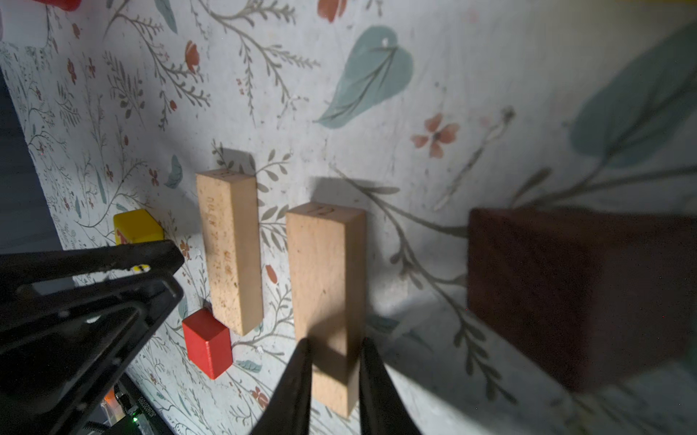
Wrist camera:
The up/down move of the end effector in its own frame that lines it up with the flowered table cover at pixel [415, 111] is 8.1 cm up.
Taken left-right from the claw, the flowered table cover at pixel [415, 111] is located 2.3 cm to the right.
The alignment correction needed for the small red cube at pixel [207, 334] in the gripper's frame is 7.9 cm to the left and 4.4 cm down.
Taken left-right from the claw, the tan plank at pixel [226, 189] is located 4.3 cm to the left.
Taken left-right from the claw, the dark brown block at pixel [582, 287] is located 4.3 cm to the right.
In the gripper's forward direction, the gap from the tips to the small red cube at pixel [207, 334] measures 4.3 cm.
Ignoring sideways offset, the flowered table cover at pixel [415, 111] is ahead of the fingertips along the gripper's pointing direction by 1.1 cm.
